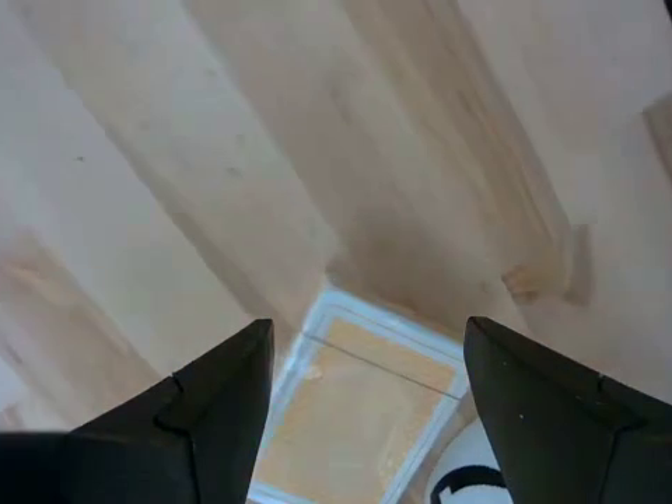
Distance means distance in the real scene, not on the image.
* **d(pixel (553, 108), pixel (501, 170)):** 2.9cm.
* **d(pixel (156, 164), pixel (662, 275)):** 20.6cm.
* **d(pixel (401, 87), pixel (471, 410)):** 13.7cm.
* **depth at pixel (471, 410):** 19.6cm.
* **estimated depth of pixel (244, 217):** 16.7cm.
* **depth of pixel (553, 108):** 16.7cm.
